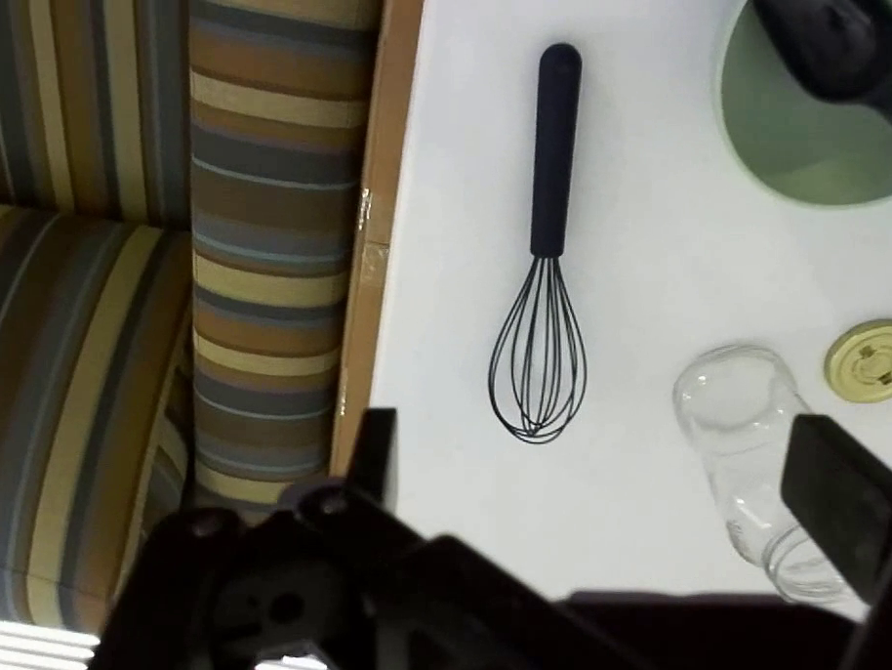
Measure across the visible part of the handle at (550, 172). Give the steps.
True span ≈ 12.7 cm
Edges: (543, 256), (562, 43)
Span in pixels = √((562 − 543)² + (256 − 43)²) = 214 px
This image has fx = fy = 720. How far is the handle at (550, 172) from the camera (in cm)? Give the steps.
Depth = focal length × true span / span in pixels = 720 × 12.7 / 214 = 42.7 cm
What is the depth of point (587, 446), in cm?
56.6
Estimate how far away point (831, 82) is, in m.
0.369
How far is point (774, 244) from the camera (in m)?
0.476
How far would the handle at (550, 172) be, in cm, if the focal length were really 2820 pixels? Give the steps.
Depth = focal length × true span / span in pixels = 2820 × 12.7 / 214 = 167.4 cm
